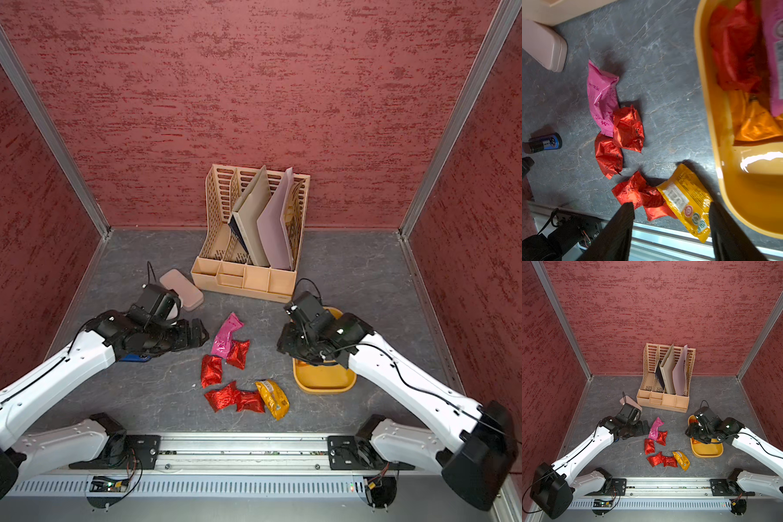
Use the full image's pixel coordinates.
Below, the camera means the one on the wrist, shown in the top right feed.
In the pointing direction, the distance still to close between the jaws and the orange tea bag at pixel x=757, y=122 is 8.6 cm.
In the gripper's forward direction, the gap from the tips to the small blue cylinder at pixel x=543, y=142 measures 24.9 cm.
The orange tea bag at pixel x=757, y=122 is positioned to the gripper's right.
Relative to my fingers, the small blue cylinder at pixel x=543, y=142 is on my left.
